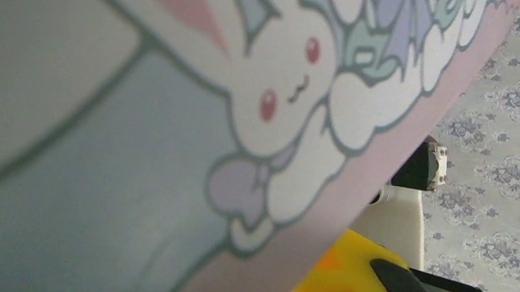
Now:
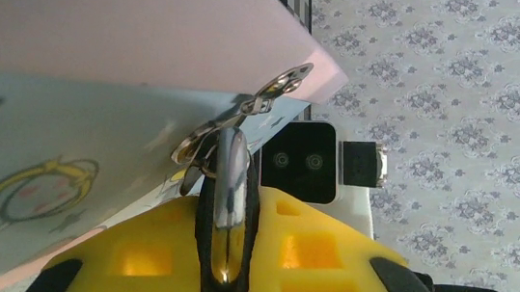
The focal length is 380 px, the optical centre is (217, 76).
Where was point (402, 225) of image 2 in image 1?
[483, 156]
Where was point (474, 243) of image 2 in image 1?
out of view
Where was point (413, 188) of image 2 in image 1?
[503, 119]
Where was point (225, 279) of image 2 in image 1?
moved
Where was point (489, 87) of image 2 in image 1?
out of view
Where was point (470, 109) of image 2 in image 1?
out of view
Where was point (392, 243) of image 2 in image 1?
[468, 172]
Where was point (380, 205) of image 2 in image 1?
[461, 134]
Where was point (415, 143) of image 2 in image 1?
[514, 71]
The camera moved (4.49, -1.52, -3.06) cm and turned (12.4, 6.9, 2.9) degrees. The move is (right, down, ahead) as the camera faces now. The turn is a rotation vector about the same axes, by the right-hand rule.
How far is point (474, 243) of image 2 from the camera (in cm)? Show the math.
In image 1: out of view, so can't triangulate
Estimated depth ~ 57.4 cm
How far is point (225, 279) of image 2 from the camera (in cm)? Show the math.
In image 1: it moved, so can't triangulate
Estimated depth ~ 6.2 cm
